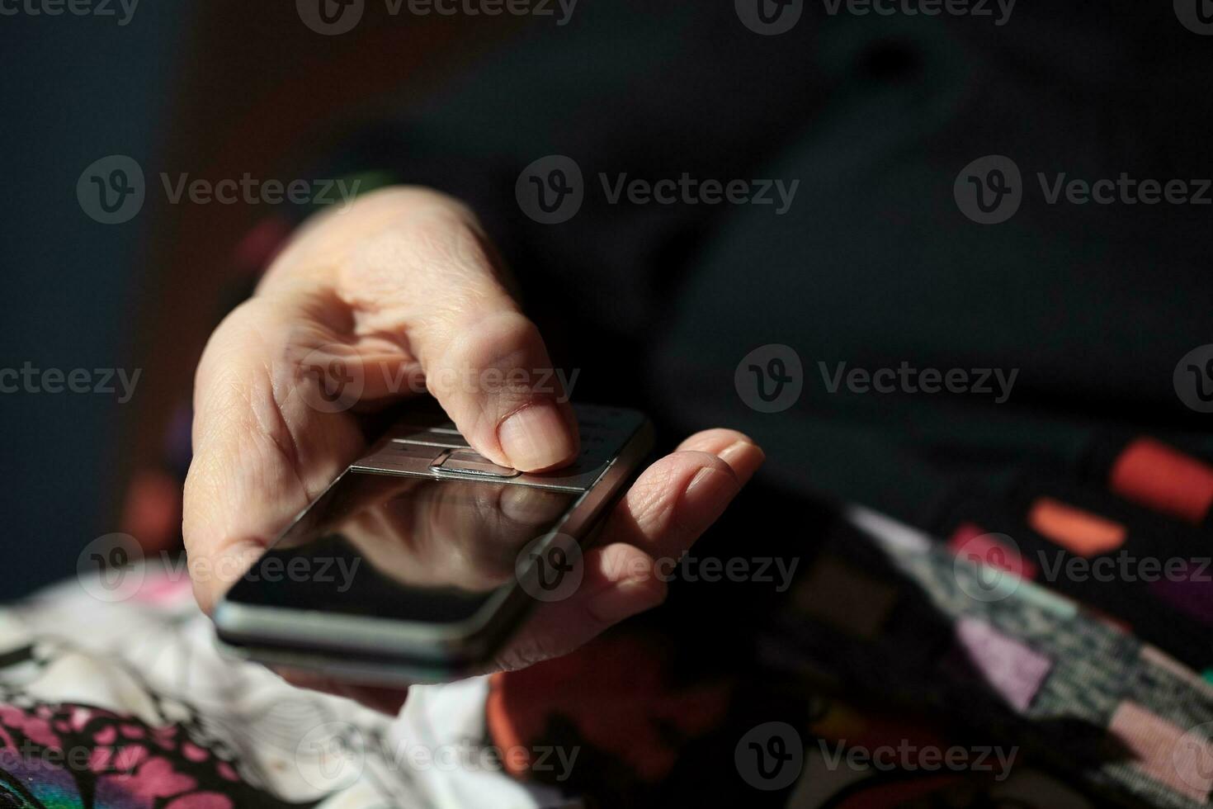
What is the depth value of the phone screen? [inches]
8.7 inches
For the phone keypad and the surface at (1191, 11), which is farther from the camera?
the surface at (1191, 11)
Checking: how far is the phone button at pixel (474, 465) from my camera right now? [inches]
9.8 inches
